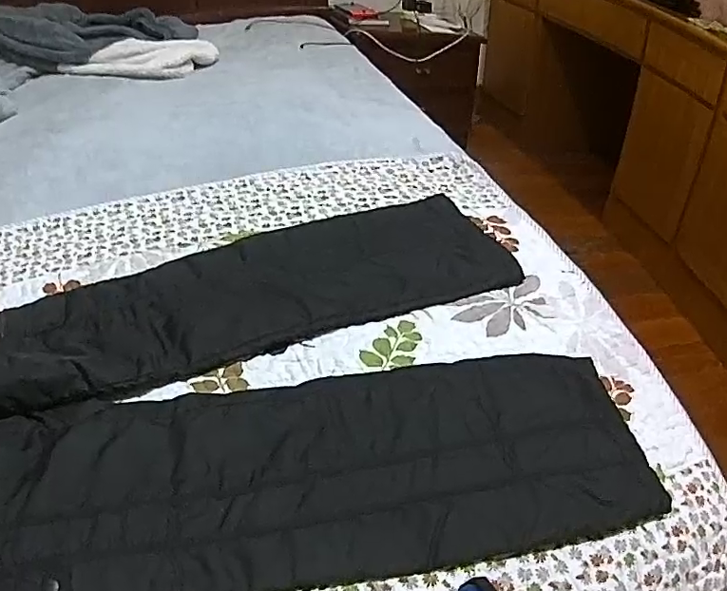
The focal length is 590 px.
Compute the depth of the point at x=45, y=29 in camera coordinates. No need to be exact.
Its depth is about 132 centimetres.
Compute the depth of the wooden desk at pixel x=616, y=9 in camera coordinates. No need to be exact.
Its depth is about 166 centimetres.
Compute the depth of the point at x=136, y=358 in camera coordinates. No need to be exact.
Its depth is about 57 centimetres.
